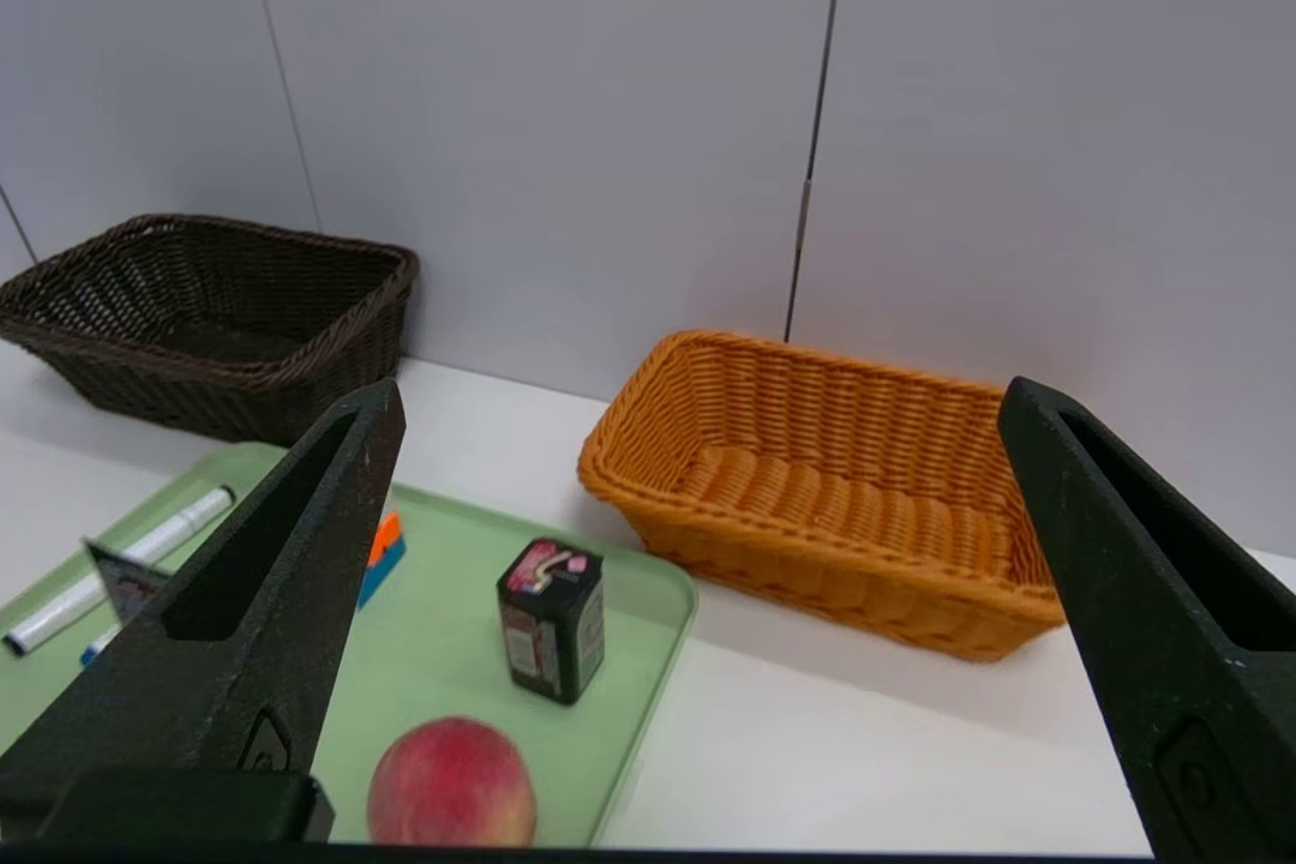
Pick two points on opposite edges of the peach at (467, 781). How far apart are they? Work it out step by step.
Physical span ≈ 6.5 cm
Endpoints: (372, 781), (529, 781)
Span in the image = 529 - 372 = 157 px
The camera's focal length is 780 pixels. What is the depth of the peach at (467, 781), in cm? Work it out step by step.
Depth = focal length × physical span / span in the image = 780 × 6.5 / 157 = 32.3 cm
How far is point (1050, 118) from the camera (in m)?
0.413
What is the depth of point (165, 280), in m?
0.700
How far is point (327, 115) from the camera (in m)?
0.578
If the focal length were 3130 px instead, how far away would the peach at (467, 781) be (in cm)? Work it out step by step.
Depth = focal length × physical span / span in the image = 3130 × 6.5 / 157 = 129.6 cm
